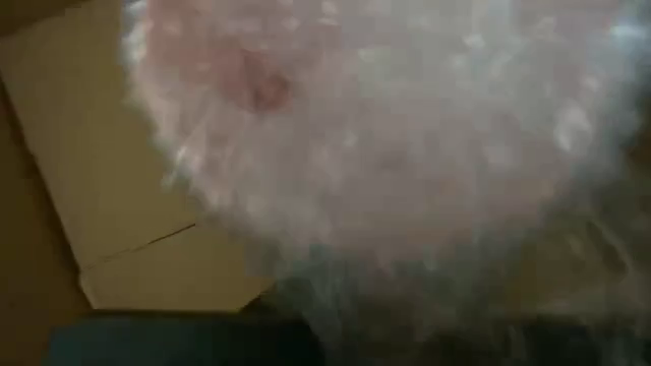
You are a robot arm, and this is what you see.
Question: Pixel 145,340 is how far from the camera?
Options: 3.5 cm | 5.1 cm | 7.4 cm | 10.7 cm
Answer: 3.5 cm

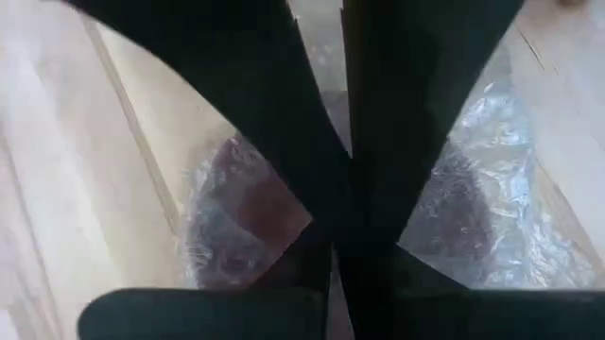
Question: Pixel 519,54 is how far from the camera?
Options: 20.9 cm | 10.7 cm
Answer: 20.9 cm

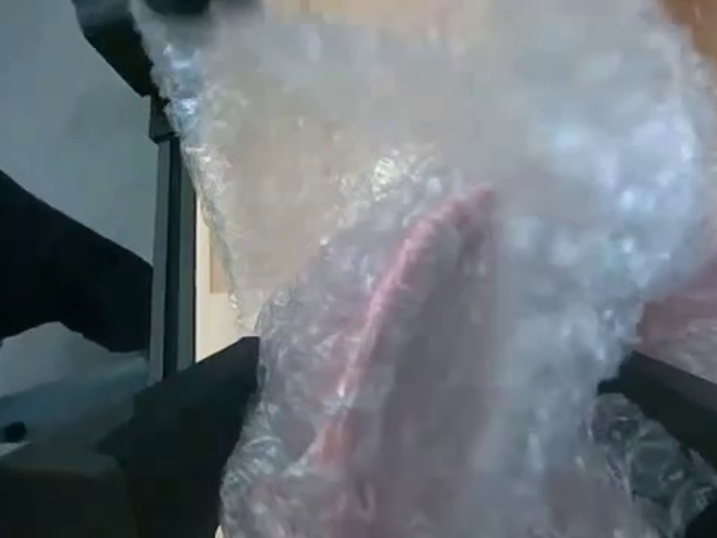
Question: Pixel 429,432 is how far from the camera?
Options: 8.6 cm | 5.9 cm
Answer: 8.6 cm

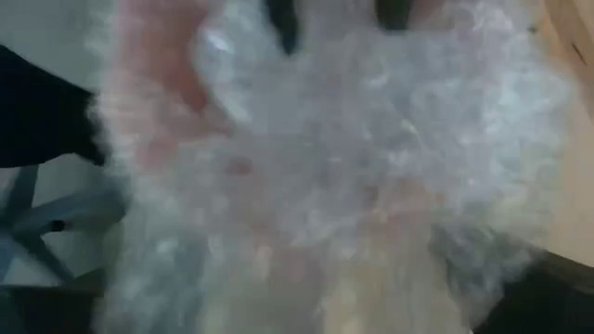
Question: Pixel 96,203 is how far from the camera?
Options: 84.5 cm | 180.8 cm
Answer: 84.5 cm

